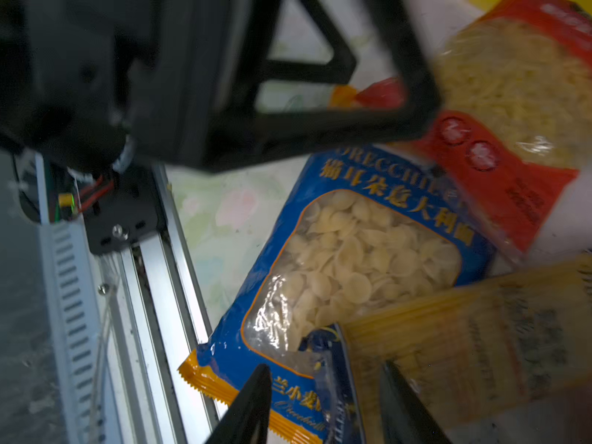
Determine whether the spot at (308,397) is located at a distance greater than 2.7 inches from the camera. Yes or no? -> yes
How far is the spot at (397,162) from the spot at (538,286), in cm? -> 12.1 centimeters
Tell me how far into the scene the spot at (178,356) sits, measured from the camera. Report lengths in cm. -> 22.3 centimeters
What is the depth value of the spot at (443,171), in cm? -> 17.6 centimeters
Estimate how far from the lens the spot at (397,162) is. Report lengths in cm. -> 18.1 centimeters
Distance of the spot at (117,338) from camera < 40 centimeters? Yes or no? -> yes
